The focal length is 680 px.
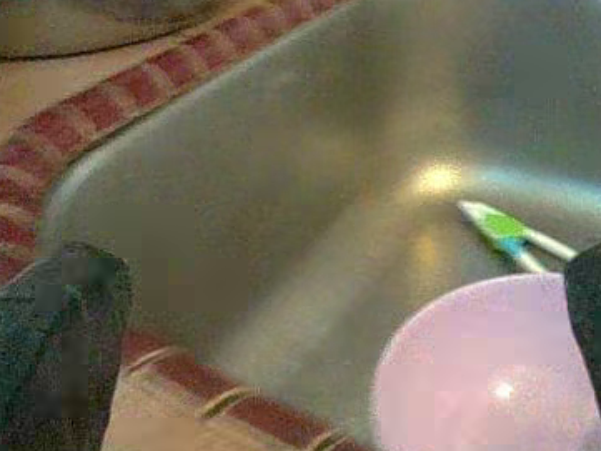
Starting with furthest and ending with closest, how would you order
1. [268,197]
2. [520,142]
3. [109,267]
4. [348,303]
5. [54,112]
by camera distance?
[520,142], [348,303], [268,197], [54,112], [109,267]

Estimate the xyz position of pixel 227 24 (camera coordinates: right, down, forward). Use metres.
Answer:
(-0.031, -0.085, 0.283)

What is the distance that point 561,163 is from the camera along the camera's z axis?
1.270 ft

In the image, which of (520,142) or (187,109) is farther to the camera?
(520,142)

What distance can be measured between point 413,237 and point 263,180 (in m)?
0.120

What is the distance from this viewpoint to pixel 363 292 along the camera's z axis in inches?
13.99

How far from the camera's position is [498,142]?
1.296 ft

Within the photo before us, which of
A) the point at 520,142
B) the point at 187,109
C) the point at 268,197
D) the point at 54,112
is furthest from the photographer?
the point at 520,142

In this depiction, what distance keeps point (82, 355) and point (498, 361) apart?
21.6 centimetres

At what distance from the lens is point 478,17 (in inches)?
14.34

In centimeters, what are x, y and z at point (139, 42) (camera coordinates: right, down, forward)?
(-6.4, -7.2, 26.6)

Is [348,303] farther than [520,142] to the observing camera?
No

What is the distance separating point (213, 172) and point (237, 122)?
0.024 metres

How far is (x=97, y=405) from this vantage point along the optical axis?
0.083 m

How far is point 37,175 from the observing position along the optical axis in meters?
0.202

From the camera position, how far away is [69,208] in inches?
8.14

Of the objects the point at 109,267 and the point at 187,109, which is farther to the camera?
the point at 187,109

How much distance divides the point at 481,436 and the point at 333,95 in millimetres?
176

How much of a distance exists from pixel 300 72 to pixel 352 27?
4.7 cm

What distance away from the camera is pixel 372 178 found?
382 millimetres

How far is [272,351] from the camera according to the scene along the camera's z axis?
1.025ft

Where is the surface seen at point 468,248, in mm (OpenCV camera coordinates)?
(96, 13, 385)
